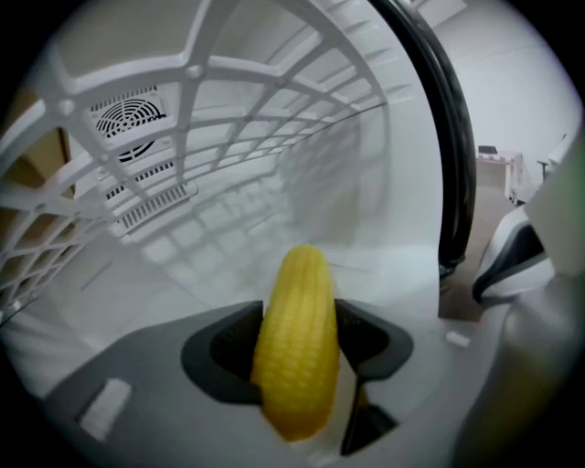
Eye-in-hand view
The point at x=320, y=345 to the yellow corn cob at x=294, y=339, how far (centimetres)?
1.7 centimetres.

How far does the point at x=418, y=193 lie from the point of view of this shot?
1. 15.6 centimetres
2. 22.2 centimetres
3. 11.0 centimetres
3. 11.0 centimetres

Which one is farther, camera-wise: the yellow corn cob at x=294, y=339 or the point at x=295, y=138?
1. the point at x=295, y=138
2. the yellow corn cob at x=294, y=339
1. the point at x=295, y=138

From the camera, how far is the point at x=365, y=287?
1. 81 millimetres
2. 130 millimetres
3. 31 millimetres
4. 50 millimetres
2. 130 millimetres

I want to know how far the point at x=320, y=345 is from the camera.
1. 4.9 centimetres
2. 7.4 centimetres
2. 7.4 centimetres

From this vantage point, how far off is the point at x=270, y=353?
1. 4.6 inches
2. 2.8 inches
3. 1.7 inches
2. 2.8 inches

